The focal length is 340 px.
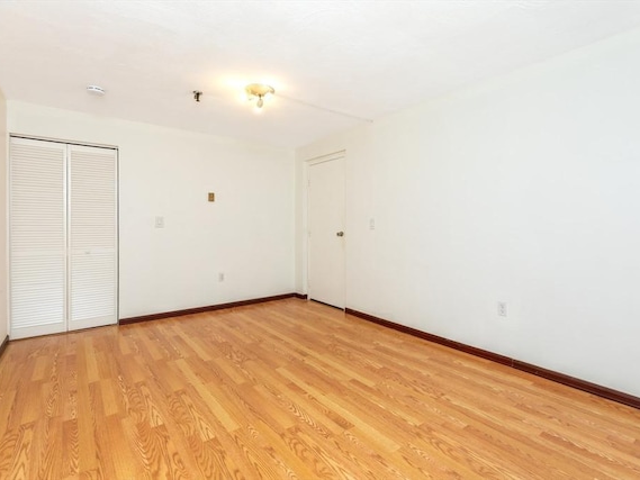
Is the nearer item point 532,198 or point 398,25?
point 398,25

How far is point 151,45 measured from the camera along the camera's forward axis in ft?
7.36

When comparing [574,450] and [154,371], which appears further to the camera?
[154,371]

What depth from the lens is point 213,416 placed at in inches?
77.8

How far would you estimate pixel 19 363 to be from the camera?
2779mm

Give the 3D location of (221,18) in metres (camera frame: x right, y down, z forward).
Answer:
(-0.57, -1.27, 1.95)

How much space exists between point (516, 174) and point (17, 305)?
4.68 metres

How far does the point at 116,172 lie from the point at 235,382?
2805mm

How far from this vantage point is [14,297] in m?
3.33

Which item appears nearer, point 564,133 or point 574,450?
point 574,450

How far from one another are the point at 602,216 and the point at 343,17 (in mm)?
2062

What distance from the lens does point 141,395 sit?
2238mm

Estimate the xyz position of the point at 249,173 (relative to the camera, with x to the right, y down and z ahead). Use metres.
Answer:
(-0.98, -0.93, 4.74)

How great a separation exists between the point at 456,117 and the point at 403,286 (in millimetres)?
1709

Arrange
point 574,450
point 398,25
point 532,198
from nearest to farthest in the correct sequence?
point 574,450
point 398,25
point 532,198

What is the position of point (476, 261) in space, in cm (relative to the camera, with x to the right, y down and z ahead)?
(135, 18, 286)

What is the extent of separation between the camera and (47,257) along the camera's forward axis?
349cm

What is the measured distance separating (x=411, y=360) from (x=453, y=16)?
2.44m

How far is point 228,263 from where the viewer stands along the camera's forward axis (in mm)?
4601

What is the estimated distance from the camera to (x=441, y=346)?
308 centimetres

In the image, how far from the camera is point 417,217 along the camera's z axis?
3345mm

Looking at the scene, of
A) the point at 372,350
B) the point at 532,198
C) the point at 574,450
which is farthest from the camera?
the point at 372,350

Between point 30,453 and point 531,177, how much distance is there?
11.4 feet
